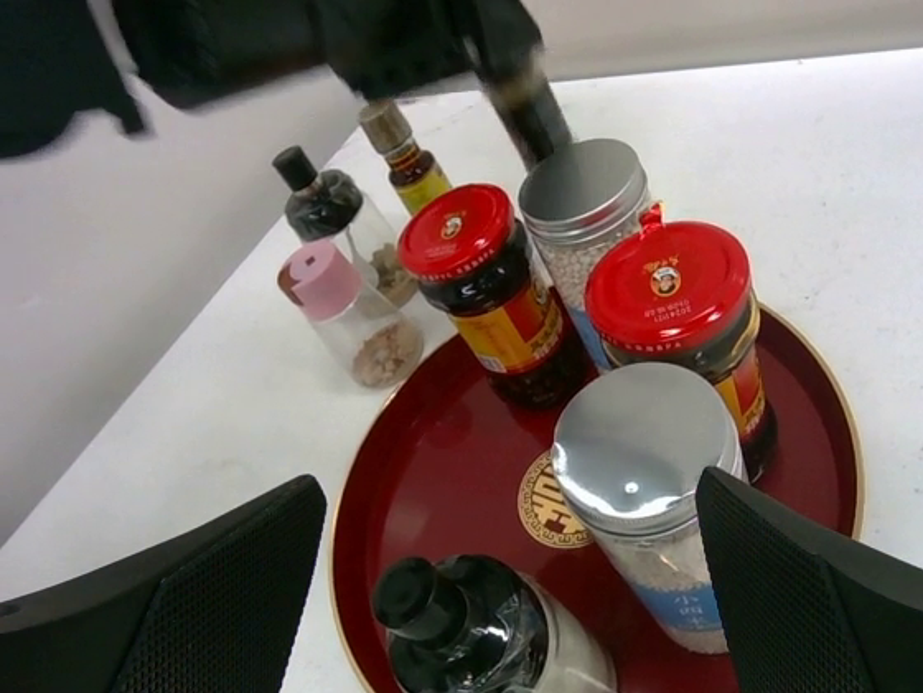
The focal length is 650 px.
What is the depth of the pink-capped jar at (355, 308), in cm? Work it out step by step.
Physical size ~ 5.2 cm
Edge pixels: (323, 341), (374, 290)
Size in pixels = sqrt((374 - 323)**2 + (341 - 290)**2) = 72 px
Distance from the camera = focal length * physical size / size in pixels = 650 * 5.2 / 72 = 46.9 cm
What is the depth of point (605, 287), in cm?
26.5
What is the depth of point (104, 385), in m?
0.678
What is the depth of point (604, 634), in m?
0.324
